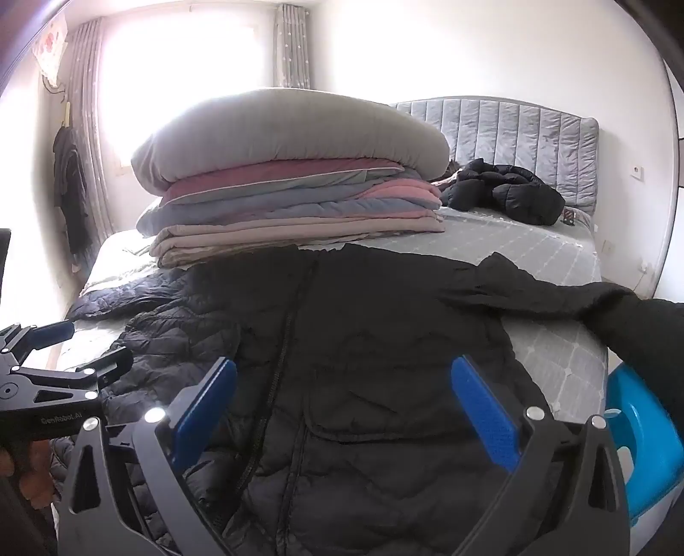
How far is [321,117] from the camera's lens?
1.857 feet

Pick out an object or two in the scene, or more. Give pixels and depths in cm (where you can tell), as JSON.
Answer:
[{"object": "flap pocket", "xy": [376, 410], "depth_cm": 24.1}, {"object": "blue plastic stool", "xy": [641, 436]}]

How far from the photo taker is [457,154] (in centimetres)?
135.7

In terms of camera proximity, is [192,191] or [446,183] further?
[446,183]

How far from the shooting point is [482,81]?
1111 millimetres

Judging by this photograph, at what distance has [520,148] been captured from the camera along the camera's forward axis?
3.607ft

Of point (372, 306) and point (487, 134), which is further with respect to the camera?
point (487, 134)

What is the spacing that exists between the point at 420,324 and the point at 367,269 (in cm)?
17.4

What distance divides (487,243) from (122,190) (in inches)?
84.20

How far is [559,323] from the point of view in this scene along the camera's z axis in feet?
1.093

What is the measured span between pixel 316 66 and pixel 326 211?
7.065 feet

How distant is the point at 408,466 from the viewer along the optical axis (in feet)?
0.607

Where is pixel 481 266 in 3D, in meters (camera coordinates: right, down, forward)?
(0.288, -0.033, 0.491)

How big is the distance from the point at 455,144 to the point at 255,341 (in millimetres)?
1572

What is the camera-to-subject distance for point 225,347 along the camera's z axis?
322mm

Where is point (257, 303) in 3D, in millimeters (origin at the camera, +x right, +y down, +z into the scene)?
(-131, 32, 412)

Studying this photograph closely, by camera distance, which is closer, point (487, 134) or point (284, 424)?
point (284, 424)

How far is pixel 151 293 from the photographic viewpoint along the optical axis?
44.2 centimetres
